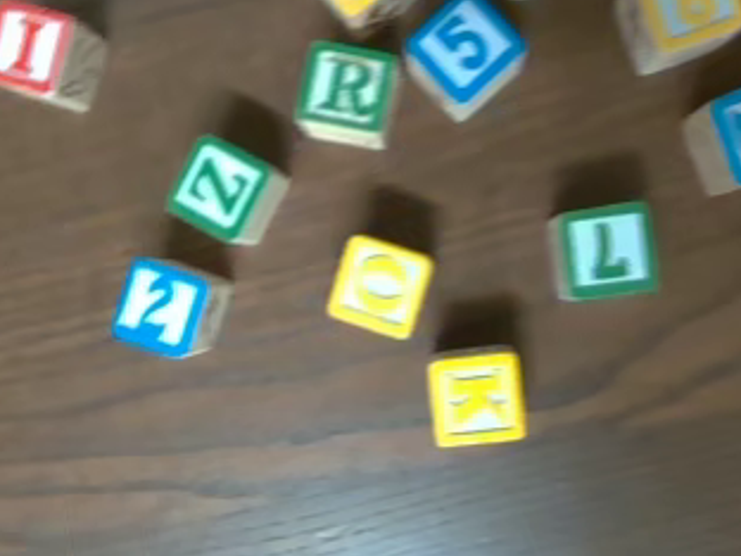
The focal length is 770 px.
<question>When the yellow cube near column 476, row 376 is moved to the block near column 466, row 51, is the motion up or down in the image?</question>
<answer>up</answer>
<question>Is the 59 mm opening of the gripper too small for the yellow cube near column 476, row 376? Reply YES or NO.</question>
<answer>NO</answer>
